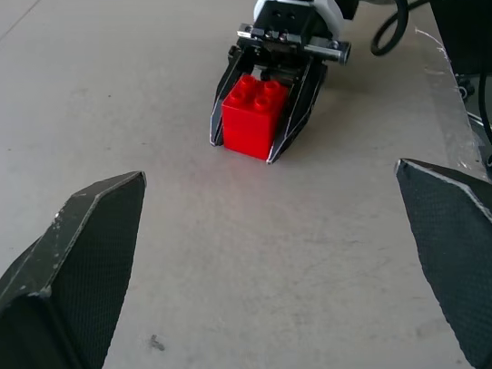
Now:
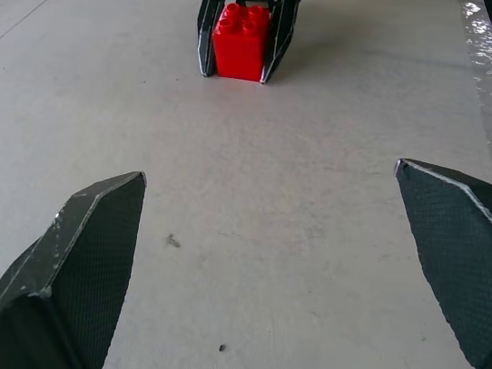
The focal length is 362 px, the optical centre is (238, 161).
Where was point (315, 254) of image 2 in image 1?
[304, 343]
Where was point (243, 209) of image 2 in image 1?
[227, 297]
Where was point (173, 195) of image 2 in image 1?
[152, 287]
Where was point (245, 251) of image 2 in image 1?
[233, 347]
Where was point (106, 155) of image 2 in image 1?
hidden
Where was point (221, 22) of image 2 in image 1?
moved
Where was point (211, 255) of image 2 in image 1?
[198, 356]
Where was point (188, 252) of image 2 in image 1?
[174, 355]
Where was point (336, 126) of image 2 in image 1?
[311, 189]
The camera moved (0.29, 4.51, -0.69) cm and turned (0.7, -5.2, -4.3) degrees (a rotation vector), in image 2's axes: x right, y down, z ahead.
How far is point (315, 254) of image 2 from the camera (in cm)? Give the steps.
Match in image 1: (304, 343)
Lens distortion: small
With the camera's turn undone = (304, 343) rotated by (-0.7, 5.2, 4.3) degrees = (325, 358)
Shift in y = 358 - 254 = 104 px
Pixels from centre = 358 - 161 = 197 px
Depth = (focal length × move down - pixels from centre × move ahead) / shift = (362 × 4.51 - 197 × (-0.69)) / 104 = (1632.62 - (-135.93)) / 104 = 1768.55 / 104 = 17.0 cm
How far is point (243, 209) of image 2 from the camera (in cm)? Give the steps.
Match in image 1: (227, 297)
Lens distortion: small
With the camera's turn undone = (227, 297) rotated by (-0.7, 5.2, 4.3) degrees = (249, 302)
Shift in y = 302 - 209 = 93 px
Pixels from centre = 302 - 161 = 141 px
Depth = (focal length × move down - pixels from centre × move ahead) / shift = (362 × 4.51 - 141 × (-0.69)) / 93 = (1632.62 - (-97.29)) / 93 = 1729.91 / 93 = 18.6 cm
